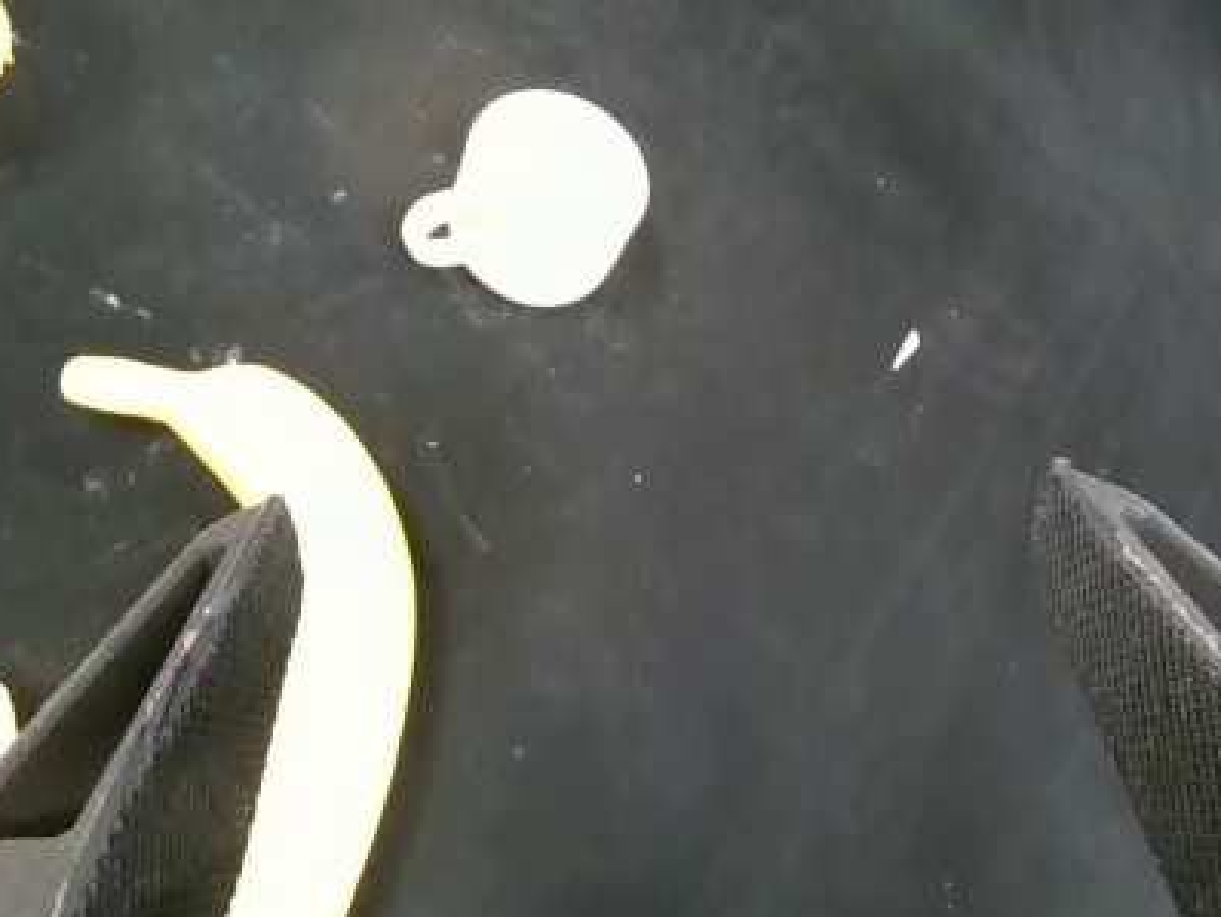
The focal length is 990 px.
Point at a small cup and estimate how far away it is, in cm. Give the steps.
Position in the image: (532, 219)
Endpoints: (482, 285), (590, 106)
Span in the image = sqrt((590 - 482)^2 + (285 - 106)^2) = 209 px
Real span ≈ 6.3 cm
Distance = focal length * real span / span in the image = 990 * 6.3 / 209 = 29.8 cm
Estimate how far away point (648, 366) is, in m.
0.323
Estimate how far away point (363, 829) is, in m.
0.229
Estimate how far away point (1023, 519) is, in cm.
35.1
